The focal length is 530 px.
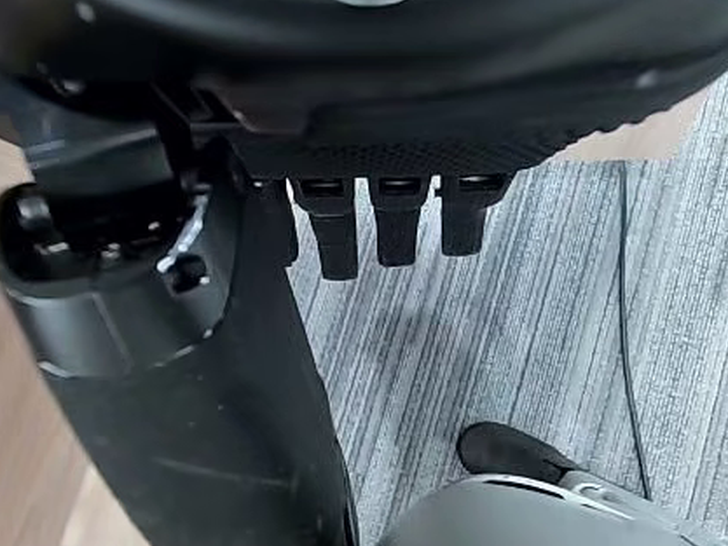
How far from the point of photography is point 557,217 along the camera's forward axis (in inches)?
21.53

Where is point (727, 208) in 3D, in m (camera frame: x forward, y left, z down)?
(0.524, -0.347, -0.060)

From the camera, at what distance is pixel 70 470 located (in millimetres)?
501

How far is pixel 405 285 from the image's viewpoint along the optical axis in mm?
558

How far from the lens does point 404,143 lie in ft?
0.20

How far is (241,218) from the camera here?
61mm

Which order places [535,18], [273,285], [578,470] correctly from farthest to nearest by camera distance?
[578,470] → [273,285] → [535,18]

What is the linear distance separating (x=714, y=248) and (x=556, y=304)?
15.4 centimetres

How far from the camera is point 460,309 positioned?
541 millimetres

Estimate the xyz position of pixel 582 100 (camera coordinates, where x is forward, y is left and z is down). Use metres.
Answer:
(0.052, -0.020, -0.016)

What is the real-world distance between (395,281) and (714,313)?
302mm

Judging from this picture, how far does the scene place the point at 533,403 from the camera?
0.51 m

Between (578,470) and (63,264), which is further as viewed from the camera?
(578,470)

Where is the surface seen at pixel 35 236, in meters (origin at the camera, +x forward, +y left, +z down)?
(0.057, 0.036, -0.004)

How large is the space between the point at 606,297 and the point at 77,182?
0.54 metres

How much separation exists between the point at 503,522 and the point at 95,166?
109 mm

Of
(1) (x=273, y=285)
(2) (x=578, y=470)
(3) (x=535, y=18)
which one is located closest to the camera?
(3) (x=535, y=18)

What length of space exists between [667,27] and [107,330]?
5.8cm

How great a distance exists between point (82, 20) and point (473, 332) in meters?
0.51

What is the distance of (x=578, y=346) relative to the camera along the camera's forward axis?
1.685 feet

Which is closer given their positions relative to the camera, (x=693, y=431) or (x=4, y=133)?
(x=4, y=133)

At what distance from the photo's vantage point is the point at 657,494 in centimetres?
47.7

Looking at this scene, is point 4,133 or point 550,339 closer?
point 4,133
